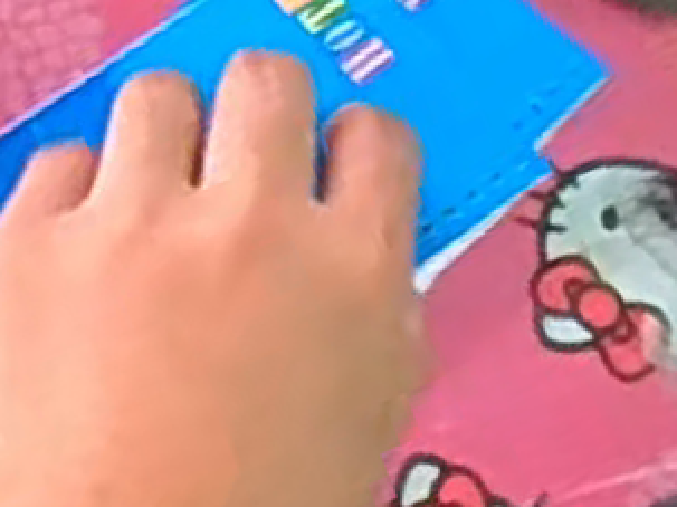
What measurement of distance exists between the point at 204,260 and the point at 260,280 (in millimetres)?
10

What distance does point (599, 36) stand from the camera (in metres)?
0.578

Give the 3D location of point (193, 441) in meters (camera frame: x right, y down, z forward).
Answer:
(-0.024, 0.032, 0.297)

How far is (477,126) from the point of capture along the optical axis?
1.288 feet

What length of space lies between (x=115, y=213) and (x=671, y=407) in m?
0.278

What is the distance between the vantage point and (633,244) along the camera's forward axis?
1.838 feet

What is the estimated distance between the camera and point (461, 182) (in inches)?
15.23

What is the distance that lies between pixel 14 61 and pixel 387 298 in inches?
11.76

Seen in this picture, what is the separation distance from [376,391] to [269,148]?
49mm

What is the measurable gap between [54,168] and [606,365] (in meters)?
0.260

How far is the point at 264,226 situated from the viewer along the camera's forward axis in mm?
305

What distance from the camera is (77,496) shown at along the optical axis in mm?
294

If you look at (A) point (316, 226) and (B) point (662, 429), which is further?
(B) point (662, 429)

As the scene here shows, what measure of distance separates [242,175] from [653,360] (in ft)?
0.868

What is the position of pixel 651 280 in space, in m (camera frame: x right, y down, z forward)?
(0.099, 0.008, 0.557)

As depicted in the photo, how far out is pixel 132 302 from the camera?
0.987 ft

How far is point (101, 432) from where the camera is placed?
29.6cm

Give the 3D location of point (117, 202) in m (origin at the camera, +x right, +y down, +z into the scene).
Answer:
(-0.039, -0.009, 0.311)

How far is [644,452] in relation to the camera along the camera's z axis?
1.767ft
